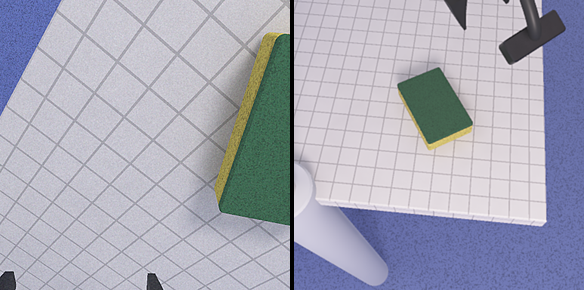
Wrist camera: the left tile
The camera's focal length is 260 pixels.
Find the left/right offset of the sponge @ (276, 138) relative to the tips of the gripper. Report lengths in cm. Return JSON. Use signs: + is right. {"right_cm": 10.9}
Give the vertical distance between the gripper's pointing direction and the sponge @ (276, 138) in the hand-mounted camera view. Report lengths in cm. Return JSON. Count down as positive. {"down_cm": -6.4}
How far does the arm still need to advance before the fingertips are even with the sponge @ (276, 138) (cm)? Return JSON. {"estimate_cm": 4.2}
